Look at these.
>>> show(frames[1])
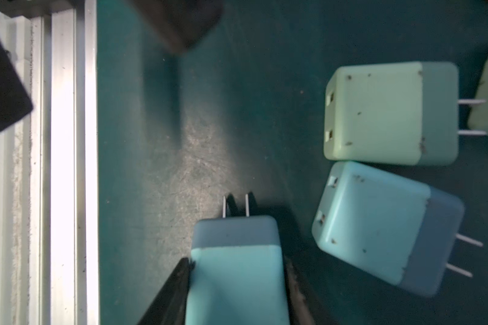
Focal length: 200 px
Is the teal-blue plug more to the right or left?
Right

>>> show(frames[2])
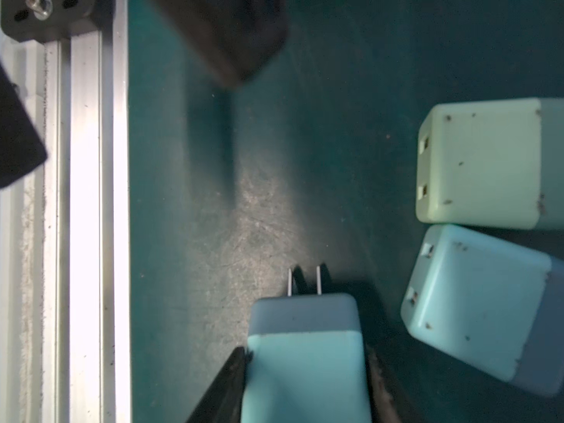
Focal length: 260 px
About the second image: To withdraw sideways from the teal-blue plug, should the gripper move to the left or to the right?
Left

